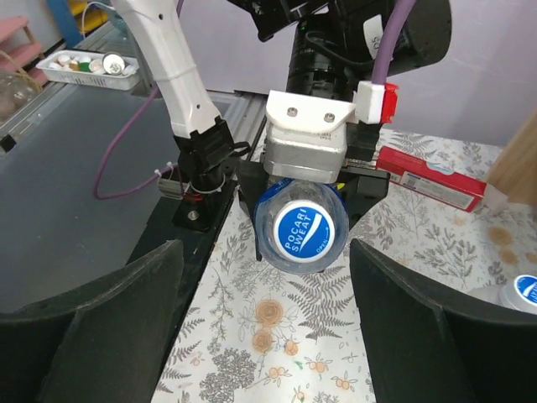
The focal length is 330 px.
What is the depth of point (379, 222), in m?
0.57
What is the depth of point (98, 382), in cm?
7.6
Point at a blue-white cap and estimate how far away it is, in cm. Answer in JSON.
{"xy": [304, 231], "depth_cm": 15.4}
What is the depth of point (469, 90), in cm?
67.8
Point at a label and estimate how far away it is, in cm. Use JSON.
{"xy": [411, 180], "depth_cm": 60.0}
